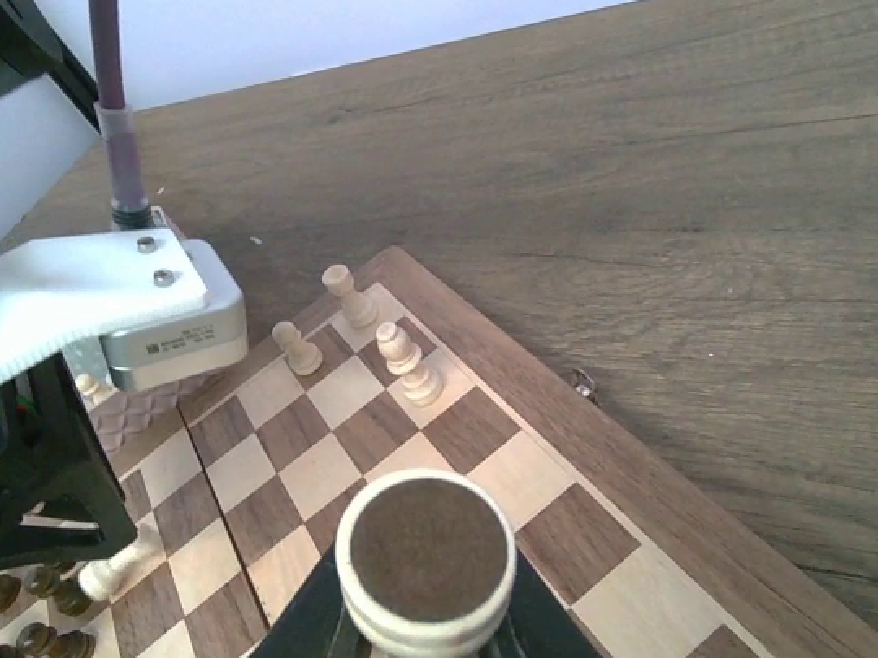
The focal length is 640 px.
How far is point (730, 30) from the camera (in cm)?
39.4
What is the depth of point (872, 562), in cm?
19.2
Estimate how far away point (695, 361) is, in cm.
25.9
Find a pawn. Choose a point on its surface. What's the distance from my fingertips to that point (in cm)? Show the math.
Where the fingertips would meet: pixel (422, 569), depth ≈ 9.5 cm
Pawn: pixel (69, 650), depth ≈ 24.8 cm
Forward = object depth - fingertip depth = 24.8 - 9.5 = 15.3 cm
Right of the fingertips ≈ -13.7 cm
Down from the fingertips ≈ 8.8 cm
Distance = √(forward² + right² + down²) = √(15.3² + (-13.7)² + 8.8²) = 22.3 cm
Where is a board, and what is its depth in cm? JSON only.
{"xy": [243, 478], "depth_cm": 28.1}
